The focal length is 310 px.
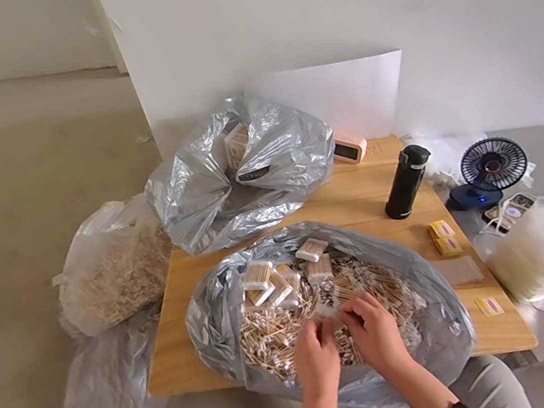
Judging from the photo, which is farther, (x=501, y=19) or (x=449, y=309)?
(x=501, y=19)

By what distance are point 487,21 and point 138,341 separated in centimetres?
133.1

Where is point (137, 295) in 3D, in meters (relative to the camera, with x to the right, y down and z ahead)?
(-0.461, 0.315, 1.067)

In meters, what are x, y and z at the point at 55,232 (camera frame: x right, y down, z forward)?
(-1.177, 0.156, 1.693)

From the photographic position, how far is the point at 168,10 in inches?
35.04

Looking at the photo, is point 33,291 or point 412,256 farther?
point 33,291

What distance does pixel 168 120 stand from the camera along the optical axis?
105.2cm

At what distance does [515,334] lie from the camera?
0.634 metres

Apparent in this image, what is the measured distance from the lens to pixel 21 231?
166.9 cm

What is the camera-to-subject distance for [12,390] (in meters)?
1.097

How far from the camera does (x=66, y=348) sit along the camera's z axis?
1209mm

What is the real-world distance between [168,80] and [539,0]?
37.29 inches

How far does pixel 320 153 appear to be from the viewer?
2.800 ft

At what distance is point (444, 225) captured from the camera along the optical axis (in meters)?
0.817

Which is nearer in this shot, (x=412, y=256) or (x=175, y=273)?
(x=412, y=256)

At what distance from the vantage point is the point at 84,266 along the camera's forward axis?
1054 millimetres

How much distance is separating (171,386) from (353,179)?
2.574 feet

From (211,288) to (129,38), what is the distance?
0.754m

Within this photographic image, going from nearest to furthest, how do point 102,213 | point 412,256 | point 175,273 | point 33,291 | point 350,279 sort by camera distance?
point 412,256 → point 350,279 → point 175,273 → point 102,213 → point 33,291

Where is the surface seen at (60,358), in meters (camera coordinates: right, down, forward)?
(-0.802, 0.586, 1.182)

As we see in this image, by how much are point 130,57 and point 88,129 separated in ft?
4.383

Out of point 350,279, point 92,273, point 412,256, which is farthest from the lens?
point 92,273

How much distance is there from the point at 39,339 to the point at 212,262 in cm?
96.6
